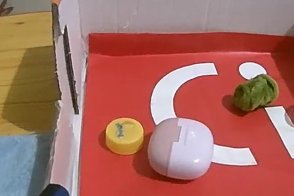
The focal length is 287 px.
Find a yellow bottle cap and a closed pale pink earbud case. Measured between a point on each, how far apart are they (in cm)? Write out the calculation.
Yellow bottle cap: pixel (124, 136), depth ≈ 21.0 cm
Closed pale pink earbud case: pixel (181, 148), depth ≈ 19.2 cm
Difference in the image plane ≈ 4.3 cm
Depth difference = 21.0 − 19.2 = 1.8 cm
Distance = √(difference in the image plane² + depth difference²) = √(4.3² + 1.8²) = 4.7 cm
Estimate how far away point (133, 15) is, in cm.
28.0
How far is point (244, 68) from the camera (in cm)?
31.8
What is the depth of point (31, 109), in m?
0.240
